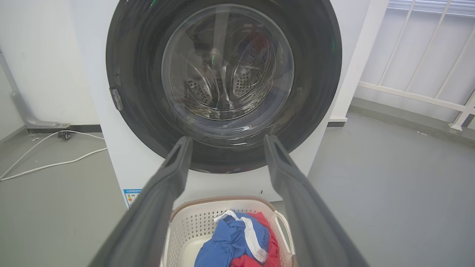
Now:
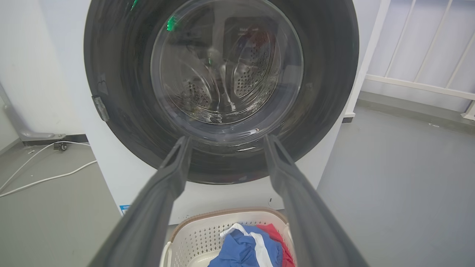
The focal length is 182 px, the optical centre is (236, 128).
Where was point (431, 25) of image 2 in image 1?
[425, 38]
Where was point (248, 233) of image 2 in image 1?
[239, 218]
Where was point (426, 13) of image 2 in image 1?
[420, 26]
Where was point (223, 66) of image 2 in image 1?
[224, 67]
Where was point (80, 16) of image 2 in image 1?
[104, 18]
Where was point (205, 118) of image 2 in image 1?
[205, 114]
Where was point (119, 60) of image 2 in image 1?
[135, 58]
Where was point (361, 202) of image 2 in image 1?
[346, 200]
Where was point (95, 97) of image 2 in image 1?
[112, 88]
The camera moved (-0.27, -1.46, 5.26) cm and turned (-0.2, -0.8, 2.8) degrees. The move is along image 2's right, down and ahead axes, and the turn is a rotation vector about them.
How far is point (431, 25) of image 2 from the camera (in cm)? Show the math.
Match in image 1: (425, 38)
Lens distortion: too large to triangulate
Depth by eye ≈ 121.6 cm
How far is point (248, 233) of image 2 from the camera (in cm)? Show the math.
Match in image 1: (239, 218)
Lens distortion: small
Corrected for the turn = (239, 218) rotated by (0.2, 0.8, -2.8) degrees = (246, 217)
Disparity in y = 217 - 233 = -16 px
Pixels from centre = 217 - 128 = 89 px
Depth = (focal length × move down - pixels from centre × move ahead) / disparity = (182 × (-1.46) - 89 × 5.26) / (-16) = (-265.72 - 468.14) / (-16) = -733.86 / (-16) = 45.9 cm
